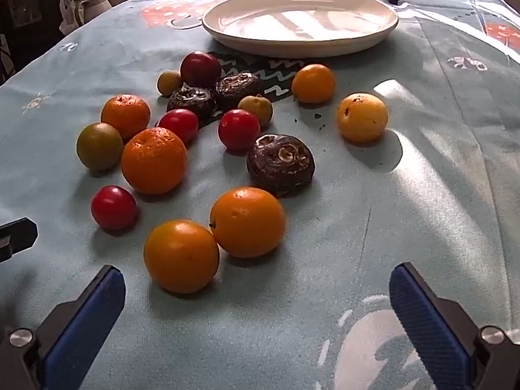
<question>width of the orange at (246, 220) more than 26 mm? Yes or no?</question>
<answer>Yes.</answer>
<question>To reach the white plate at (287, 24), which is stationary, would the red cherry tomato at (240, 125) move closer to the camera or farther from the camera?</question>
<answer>Farther.</answer>
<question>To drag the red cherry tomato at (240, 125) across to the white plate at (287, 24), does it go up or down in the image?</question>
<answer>Up.</answer>
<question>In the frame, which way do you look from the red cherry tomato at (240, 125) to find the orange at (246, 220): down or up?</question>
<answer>Down.</answer>
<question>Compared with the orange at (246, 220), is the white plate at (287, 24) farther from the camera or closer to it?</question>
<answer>Farther.</answer>
